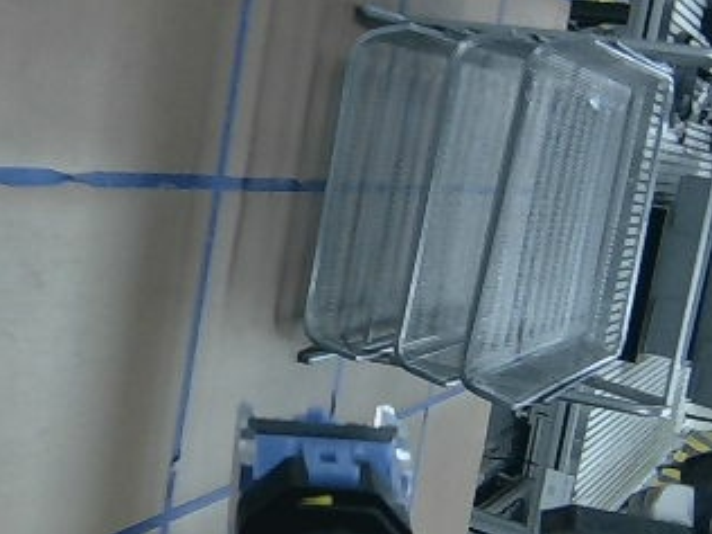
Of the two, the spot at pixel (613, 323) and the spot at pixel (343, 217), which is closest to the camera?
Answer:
the spot at pixel (343, 217)
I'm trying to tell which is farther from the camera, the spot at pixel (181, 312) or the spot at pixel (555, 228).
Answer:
the spot at pixel (555, 228)
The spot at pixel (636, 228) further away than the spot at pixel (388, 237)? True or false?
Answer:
true
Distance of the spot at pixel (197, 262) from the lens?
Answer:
approximately 69.8 centimeters
